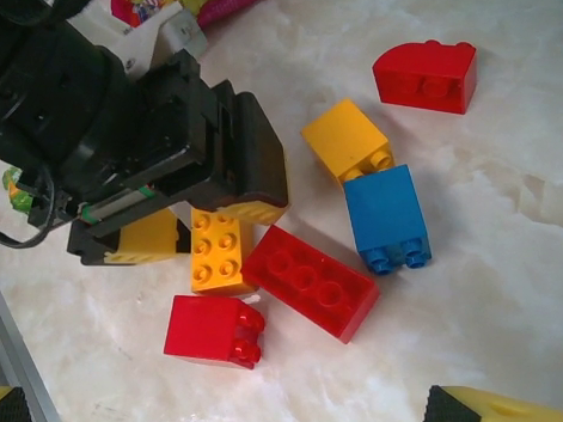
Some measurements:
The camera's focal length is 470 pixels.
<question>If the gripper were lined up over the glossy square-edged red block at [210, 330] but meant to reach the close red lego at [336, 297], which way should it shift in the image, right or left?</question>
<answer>Right</answer>
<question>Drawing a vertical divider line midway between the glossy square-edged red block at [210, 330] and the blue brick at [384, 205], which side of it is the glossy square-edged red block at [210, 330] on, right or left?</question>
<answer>Left</answer>
